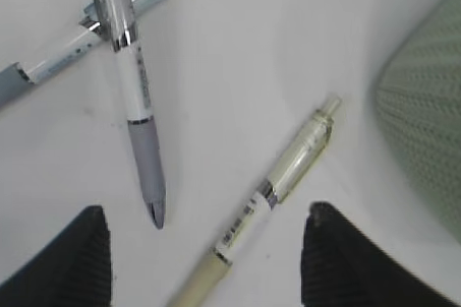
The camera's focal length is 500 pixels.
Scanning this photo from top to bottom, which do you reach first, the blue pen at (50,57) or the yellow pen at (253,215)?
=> the blue pen
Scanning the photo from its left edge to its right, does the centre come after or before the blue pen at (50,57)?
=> after
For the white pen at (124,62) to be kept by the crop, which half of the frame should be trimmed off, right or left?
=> right
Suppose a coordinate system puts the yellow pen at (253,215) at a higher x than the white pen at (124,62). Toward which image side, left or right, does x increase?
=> right
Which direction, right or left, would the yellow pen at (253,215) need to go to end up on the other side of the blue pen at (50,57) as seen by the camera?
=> left
